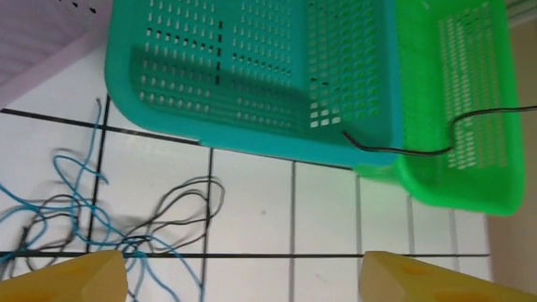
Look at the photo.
Q1. Does the gripper's pointing line pass within 1.2 centimeters of the teal basket seen at (242,59)? Return a boolean.
A1. False

Q2. If the robot picked up the lilac basket seen at (26,8), would it need to carry it left or right to reach the teal basket seen at (242,59)?
A2. Right.

Q3. is the lilac basket seen at (26,8) down or up from the teal basket seen at (242,59) in the photo? one word answer
A3. Up.

